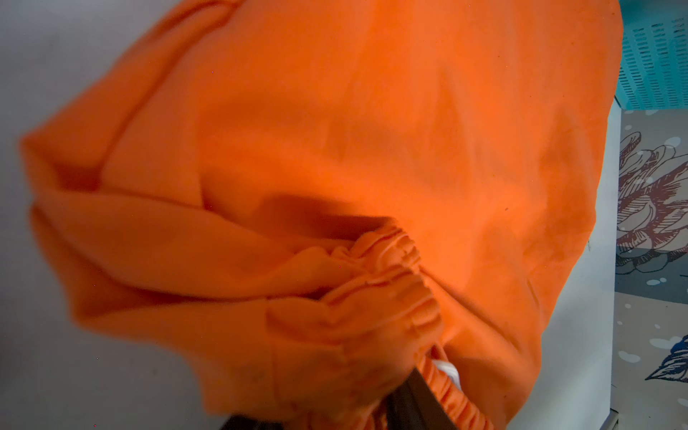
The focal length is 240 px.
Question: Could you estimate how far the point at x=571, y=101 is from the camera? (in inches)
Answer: 7.3 inches

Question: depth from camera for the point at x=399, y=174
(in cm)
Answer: 9.8 centimeters

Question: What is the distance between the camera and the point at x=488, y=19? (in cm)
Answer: 12.6 centimeters

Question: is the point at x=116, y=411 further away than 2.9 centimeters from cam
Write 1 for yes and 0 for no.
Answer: 1

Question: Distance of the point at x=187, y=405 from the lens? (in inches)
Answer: 2.9 inches

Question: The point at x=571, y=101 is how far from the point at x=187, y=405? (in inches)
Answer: 11.3 inches

